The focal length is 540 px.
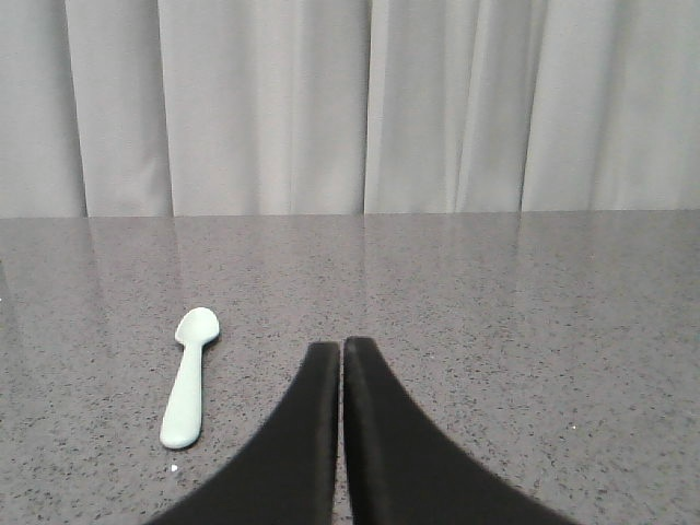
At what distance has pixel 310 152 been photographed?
758 millimetres

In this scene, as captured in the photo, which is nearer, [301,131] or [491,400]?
[491,400]

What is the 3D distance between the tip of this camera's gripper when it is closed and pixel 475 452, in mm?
212

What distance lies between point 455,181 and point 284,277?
0.349m

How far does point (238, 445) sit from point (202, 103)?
0.539 metres

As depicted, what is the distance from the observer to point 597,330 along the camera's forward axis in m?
0.434

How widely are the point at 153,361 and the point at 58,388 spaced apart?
62 mm

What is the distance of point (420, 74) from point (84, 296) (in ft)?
1.648

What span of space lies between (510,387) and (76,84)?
654 millimetres

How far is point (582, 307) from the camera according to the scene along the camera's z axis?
0.476 m

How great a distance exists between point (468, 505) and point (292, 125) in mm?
714

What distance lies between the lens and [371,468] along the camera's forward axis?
0.074 metres

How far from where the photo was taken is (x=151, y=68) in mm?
719

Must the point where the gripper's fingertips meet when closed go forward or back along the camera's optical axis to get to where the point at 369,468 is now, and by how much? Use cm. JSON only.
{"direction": "back", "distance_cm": 4.5}

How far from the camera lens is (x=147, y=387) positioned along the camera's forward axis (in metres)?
0.360

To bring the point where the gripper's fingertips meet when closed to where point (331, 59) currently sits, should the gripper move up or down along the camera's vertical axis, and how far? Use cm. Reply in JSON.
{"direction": "up", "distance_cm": 27.1}

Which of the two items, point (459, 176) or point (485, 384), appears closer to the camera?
point (485, 384)

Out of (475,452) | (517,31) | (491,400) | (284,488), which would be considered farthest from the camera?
(517,31)

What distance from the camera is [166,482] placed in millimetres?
277

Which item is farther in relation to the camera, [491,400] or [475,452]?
[491,400]

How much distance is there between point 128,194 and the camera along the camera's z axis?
0.764 metres

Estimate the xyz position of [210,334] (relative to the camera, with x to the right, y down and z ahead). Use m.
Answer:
(-0.097, 0.072, 0.411)

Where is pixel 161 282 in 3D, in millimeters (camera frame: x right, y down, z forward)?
(-175, 43, 534)

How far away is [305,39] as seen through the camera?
0.702 metres

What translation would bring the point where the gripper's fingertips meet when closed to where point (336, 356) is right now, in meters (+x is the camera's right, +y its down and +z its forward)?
(-0.001, -0.007, -0.013)

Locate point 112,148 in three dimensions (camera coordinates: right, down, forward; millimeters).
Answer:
(-310, -125, 743)

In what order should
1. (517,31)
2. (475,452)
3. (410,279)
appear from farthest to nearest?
(517,31) → (410,279) → (475,452)
